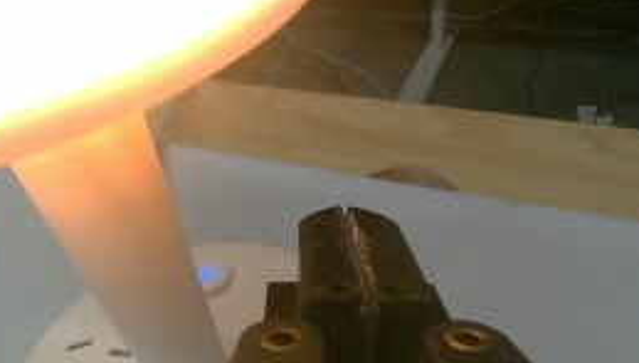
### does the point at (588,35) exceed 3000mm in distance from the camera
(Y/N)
N.

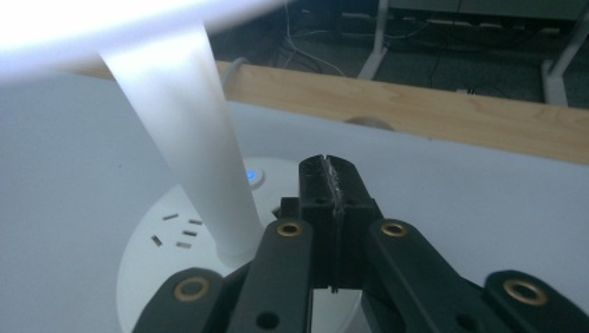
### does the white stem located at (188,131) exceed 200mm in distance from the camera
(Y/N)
N.

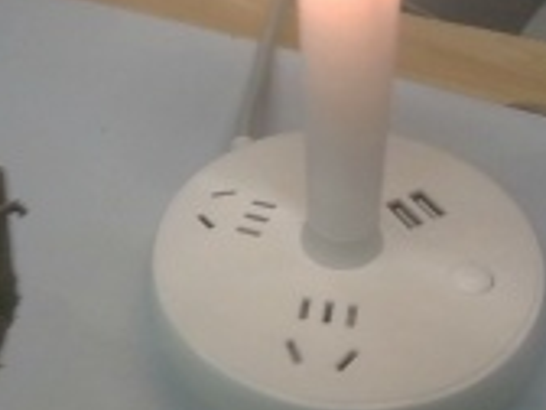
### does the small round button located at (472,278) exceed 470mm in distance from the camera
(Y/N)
N.

